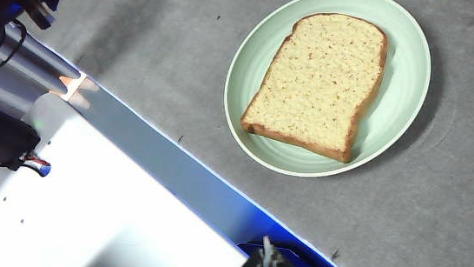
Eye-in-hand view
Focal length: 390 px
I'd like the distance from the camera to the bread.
About 0.375 meters from the camera.
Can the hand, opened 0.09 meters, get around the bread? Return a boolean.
false
